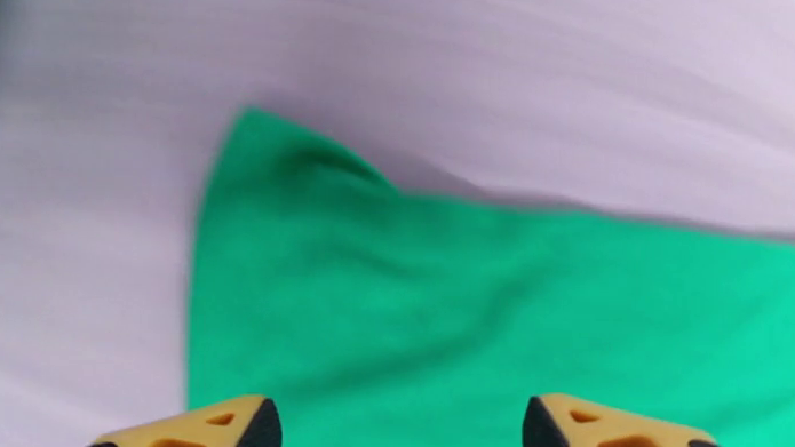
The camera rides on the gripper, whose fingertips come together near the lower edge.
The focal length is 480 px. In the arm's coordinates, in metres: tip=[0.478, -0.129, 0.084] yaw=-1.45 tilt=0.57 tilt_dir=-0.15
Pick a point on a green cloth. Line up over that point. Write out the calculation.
Green cloth: pixel (400, 321)
Spot straight below the gripper: (353, 356)
Error right in the picture ~ 0.015 m
Error up in the picture ~ 0.011 m
Picture right, in the arm's axes = (cos(yaw), sin(yaw)) = (cos(-1.45), sin(-1.45)) = (0.121, -0.993)
Picture up, in the arm's axes = (-sin(yaw), cos(yaw)) = (0.993, 0.121)
Move = error right * picture right + error up * picture up = 0.015 * (0.121, -0.993) + 0.011 * (0.993, 0.121) = (0.013, -0.014) m
Goal = tip + move = (0.478, -0.129) + (0.013, -0.014) = (0.491, -0.143) m
Distance to move = sqrt(0.013**2 + (-0.014)**2) = 0.019 m
Lined up already (within 0.02 m)? 0.019 < 0.02, so yes
